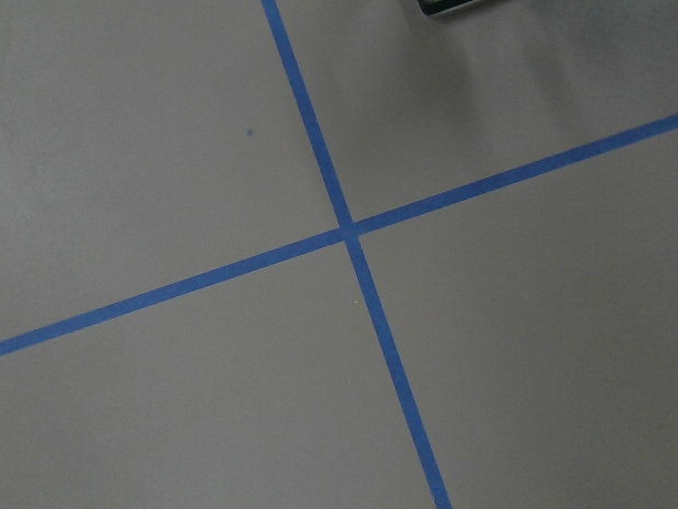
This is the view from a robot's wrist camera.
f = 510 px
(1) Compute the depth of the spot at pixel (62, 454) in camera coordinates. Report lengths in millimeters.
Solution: Close to 363 mm.
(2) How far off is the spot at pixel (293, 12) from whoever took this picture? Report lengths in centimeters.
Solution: I'd estimate 37.6 cm.
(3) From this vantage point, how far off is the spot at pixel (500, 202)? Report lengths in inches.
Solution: I'd say 14.3 in.
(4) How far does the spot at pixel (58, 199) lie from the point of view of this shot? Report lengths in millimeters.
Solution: I'd say 374 mm.
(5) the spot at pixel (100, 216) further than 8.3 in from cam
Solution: Yep
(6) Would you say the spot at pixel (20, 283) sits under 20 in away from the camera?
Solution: Yep
